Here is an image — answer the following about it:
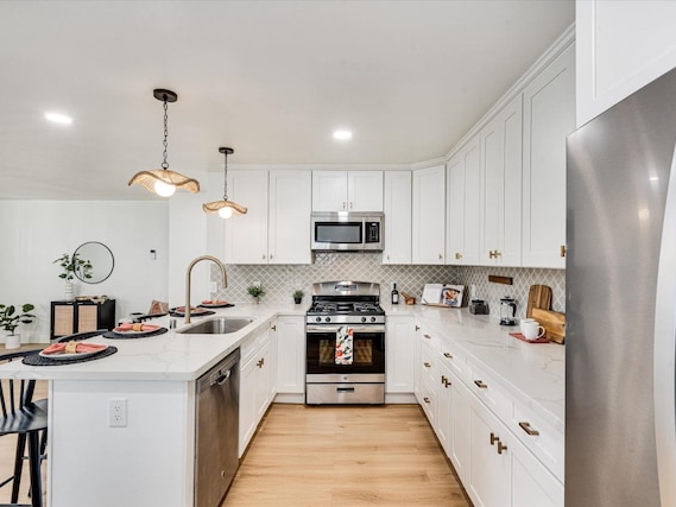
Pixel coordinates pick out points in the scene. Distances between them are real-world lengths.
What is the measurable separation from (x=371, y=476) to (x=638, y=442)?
6.87 ft

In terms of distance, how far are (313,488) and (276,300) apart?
230cm

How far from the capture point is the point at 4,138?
10.4 ft

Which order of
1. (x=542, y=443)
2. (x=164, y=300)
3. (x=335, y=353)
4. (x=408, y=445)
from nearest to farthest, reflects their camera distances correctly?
(x=542, y=443) < (x=408, y=445) < (x=335, y=353) < (x=164, y=300)

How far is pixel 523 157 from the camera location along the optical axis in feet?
6.61

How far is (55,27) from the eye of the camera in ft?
5.40

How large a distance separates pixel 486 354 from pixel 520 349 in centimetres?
24

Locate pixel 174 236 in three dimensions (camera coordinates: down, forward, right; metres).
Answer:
(-0.25, 5.51, -2.47)

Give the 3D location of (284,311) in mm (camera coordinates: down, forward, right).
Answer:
(582, 3636, -533)

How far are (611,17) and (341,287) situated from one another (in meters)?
3.55

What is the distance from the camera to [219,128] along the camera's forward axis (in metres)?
2.89

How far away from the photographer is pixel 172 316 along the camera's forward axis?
299 centimetres

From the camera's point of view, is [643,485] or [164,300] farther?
[164,300]

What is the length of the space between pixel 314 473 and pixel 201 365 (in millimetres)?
1295

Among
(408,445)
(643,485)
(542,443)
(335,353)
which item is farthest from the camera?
(335,353)

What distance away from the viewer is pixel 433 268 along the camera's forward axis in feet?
13.8

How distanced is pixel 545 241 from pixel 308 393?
261 centimetres

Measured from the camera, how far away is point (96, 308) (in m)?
5.95

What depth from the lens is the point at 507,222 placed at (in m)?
2.21

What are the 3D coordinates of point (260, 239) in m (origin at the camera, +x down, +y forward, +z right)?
(-0.16, 3.98, -0.84)

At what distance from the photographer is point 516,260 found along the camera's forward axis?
6.89 feet

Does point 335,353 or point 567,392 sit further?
point 335,353

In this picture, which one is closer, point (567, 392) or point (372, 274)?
point (567, 392)
